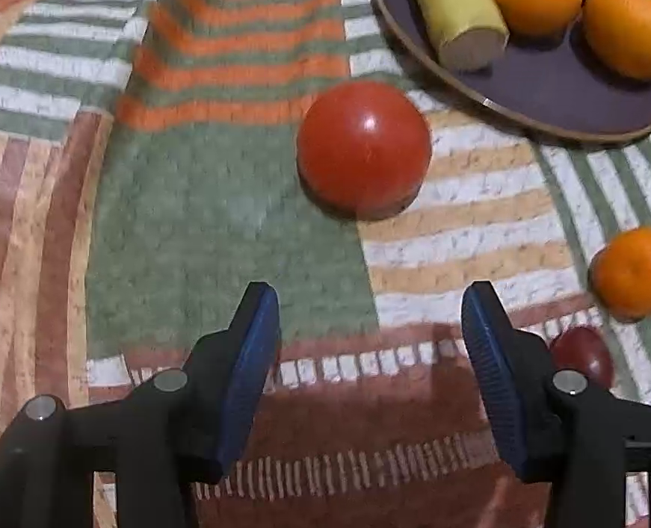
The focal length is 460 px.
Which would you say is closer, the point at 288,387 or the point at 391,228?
the point at 288,387

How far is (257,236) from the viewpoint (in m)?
0.17

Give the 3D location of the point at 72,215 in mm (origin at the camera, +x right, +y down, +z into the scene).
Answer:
(-101, -15, 163)

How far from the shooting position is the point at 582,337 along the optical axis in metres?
0.14

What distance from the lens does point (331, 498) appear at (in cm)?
12.1

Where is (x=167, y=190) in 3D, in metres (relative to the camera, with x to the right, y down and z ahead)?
(-0.063, -0.027, 0.174)

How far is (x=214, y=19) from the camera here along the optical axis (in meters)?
0.22

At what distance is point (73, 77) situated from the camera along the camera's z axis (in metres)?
0.19

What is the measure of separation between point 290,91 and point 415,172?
0.08 metres

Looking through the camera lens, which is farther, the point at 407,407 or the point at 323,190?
the point at 323,190

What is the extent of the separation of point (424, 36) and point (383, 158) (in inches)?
3.44

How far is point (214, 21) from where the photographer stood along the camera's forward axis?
0.22 m

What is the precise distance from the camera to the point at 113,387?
5.57 inches

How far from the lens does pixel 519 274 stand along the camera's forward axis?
163 mm

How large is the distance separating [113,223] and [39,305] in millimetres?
45

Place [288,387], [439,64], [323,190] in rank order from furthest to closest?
[439,64]
[323,190]
[288,387]

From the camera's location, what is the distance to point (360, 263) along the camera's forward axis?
0.545 ft

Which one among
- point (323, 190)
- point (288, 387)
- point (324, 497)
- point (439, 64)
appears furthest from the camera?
point (439, 64)

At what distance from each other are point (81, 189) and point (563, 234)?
7.73 inches

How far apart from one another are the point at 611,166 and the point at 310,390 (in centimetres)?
16.6

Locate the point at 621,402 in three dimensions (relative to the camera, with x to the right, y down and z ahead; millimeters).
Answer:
(53, 29, 70)

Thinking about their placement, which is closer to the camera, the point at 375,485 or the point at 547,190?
the point at 375,485

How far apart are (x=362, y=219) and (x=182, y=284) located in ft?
0.23
